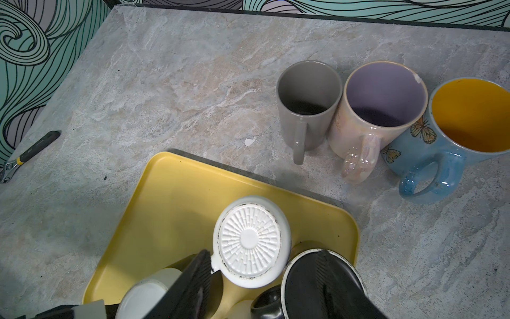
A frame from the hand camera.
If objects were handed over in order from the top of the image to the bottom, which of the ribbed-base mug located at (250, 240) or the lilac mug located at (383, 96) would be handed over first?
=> The lilac mug.
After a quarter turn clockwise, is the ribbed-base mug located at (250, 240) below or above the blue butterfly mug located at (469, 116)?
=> Above.
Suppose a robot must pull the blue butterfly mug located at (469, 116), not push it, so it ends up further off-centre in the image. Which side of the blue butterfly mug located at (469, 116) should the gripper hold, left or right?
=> Right.
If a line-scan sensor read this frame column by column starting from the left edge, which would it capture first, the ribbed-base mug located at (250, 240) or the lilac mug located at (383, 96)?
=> The ribbed-base mug.
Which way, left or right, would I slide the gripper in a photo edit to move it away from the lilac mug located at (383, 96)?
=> Left.
